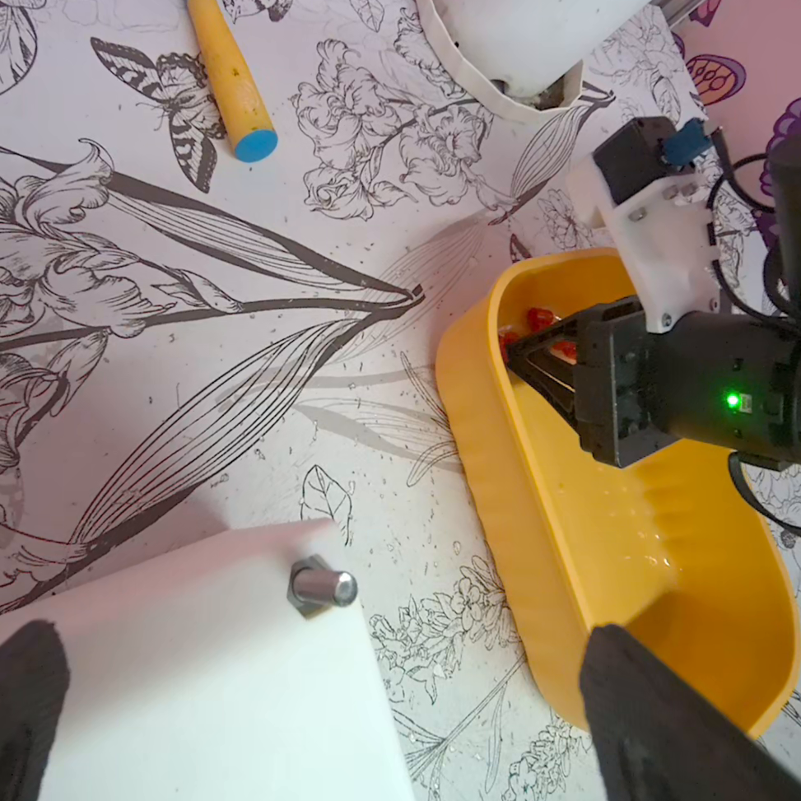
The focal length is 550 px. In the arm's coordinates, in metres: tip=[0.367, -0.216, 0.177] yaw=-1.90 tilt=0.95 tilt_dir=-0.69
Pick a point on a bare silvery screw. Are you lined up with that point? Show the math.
Bare silvery screw: at (323, 587)
Spot straight below the gripper: (232, 634)
Gap right in the image ≈ 0.023 m
Gap up in the image ≈ 0.011 m
Image right, in the arm's axes = (cos(yaw), sin(yaw)) = (cos(-1.90), sin(-1.90)) = (-0.323, -0.946)
Image up, in the arm's axes = (-sin(yaw), cos(yaw)) = (0.946, -0.323)
Move = gap right * image right + gap up * image up = 0.023 * (-0.323, -0.946) + 0.011 * (0.946, -0.323) = (0.003, -0.025) m
New position = tip + move = (0.367, -0.216) + (0.003, -0.025) = (0.370, -0.241) m
Distance to move = sqrt(0.003^2 + (-0.025)^2) = 0.025 m
Lined up (within 0.02 m)? 0.025 >= 0.02, so no
